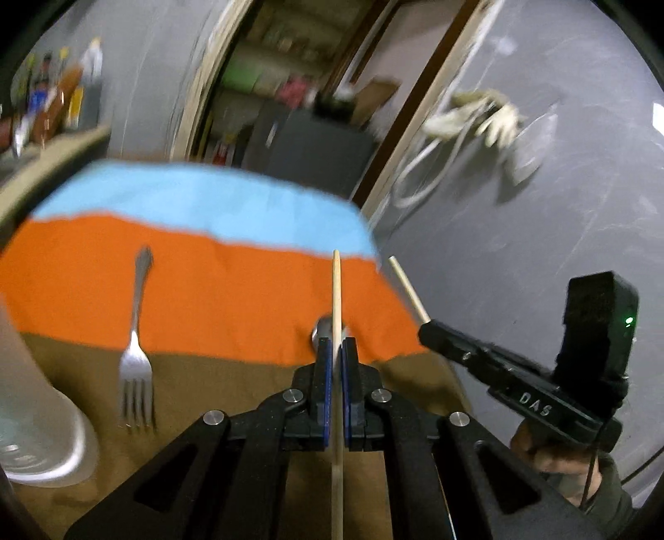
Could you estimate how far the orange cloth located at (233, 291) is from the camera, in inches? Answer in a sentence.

The range from the camera to the orange cloth located at (233, 291) is 8.6 inches.

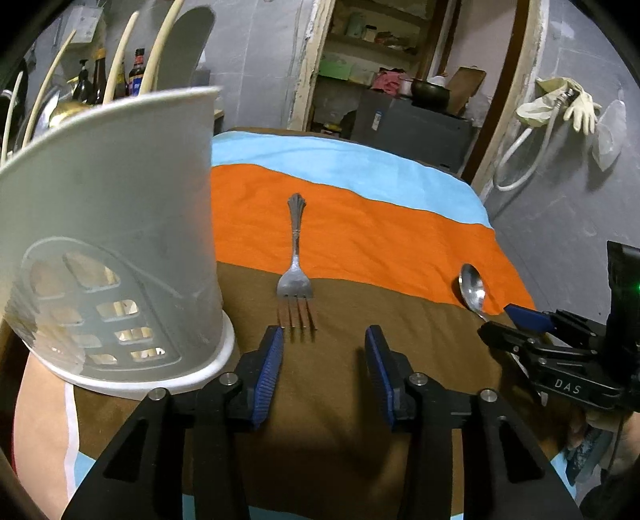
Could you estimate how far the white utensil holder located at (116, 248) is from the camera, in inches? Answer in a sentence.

The range from the camera to the white utensil holder located at (116, 248) is 1.7 inches.

